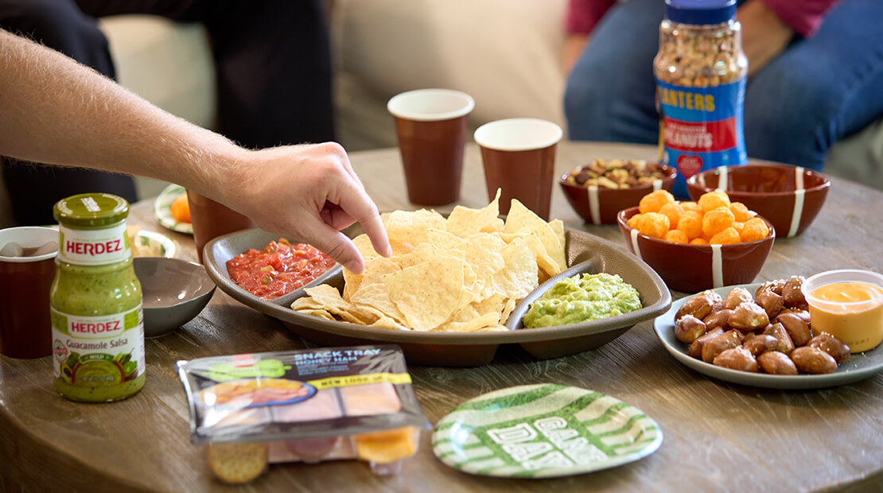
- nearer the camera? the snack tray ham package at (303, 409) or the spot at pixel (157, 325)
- The snack tray ham package at (303, 409).
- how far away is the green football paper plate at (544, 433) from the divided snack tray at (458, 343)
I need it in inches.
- Approximately 4.5in.
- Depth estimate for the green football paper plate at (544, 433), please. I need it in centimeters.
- Approximately 103.1cm.
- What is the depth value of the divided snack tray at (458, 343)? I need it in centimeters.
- Approximately 110.1cm.
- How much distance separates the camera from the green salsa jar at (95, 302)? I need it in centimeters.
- Approximately 103.4cm.
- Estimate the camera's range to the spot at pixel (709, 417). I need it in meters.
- Approximately 1.065m.
